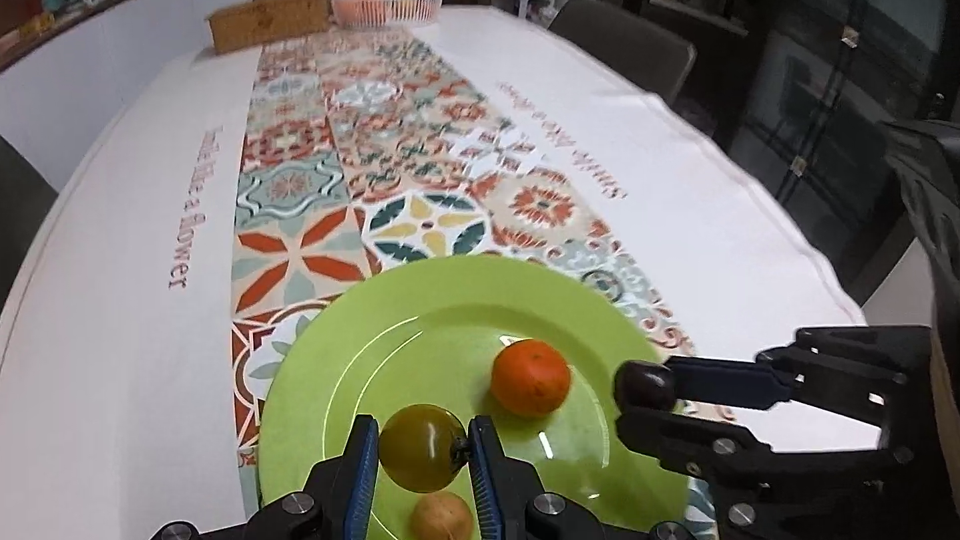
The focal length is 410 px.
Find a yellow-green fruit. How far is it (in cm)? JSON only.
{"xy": [420, 448], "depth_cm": 11.1}
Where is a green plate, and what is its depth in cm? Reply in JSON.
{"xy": [320, 403], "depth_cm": 19.9}
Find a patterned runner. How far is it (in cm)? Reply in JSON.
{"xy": [360, 150], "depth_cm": 36.7}
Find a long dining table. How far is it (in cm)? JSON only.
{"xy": [93, 336], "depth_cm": 24.2}
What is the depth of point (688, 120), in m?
1.60
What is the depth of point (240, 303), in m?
0.26
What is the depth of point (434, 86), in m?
0.47
